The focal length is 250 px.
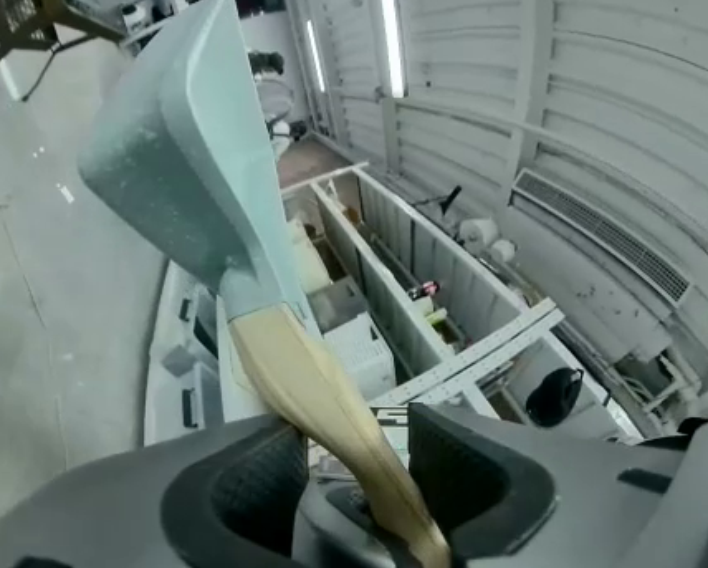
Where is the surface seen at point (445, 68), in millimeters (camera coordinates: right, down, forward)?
(880, -2087, 1893)

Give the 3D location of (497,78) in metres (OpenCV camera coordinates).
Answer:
(1.133, -1.641, 1.492)

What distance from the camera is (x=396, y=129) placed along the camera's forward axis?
10.065 feet

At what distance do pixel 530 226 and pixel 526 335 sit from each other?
3.421 ft

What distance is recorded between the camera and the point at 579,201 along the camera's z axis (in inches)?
45.73

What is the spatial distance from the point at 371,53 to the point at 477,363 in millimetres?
3932

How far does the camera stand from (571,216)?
3.986ft

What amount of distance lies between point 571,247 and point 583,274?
0.626 feet

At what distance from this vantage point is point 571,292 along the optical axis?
4.589 feet

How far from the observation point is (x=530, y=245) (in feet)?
5.249

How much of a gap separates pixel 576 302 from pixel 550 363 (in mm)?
915

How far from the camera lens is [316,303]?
120.3 cm

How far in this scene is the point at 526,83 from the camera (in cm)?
118.0

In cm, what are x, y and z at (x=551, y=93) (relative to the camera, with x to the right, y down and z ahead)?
(133.4, -129.6, 117.6)

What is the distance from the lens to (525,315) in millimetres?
960

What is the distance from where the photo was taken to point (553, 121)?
1.276 m

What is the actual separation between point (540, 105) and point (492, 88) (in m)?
0.512

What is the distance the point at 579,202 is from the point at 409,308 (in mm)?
1275
